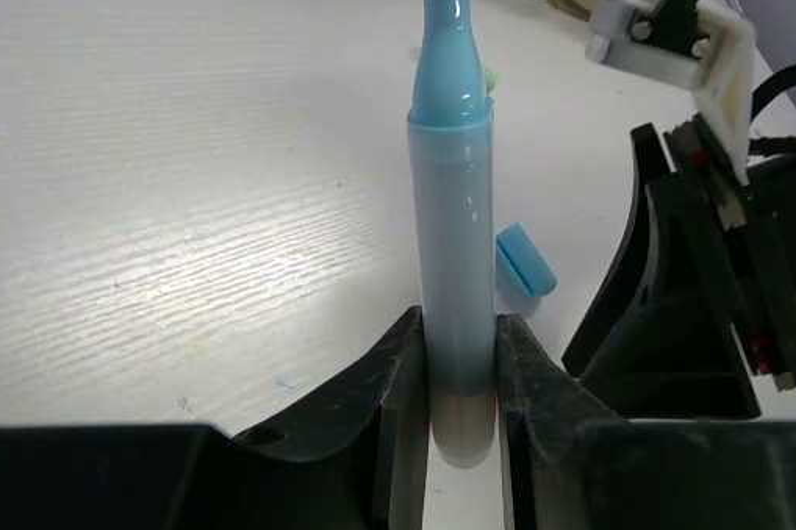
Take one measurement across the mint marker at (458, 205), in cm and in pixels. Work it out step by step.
Real span ≈ 1.3 cm
Edge pixels: (414, 207), (491, 205)
Span in the image = sqrt((491 - 414)^2 + (207 - 205)^2) = 77 px
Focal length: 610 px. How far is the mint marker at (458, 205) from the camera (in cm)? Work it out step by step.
Depth = focal length * real span / span in the image = 610 * 1.3 / 77 = 10.3 cm
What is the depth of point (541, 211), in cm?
36.1
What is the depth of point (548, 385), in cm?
9.5
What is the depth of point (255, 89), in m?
0.285
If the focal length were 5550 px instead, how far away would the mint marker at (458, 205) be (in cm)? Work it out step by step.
Depth = focal length * real span / span in the image = 5550 * 1.3 / 77 = 93.7 cm
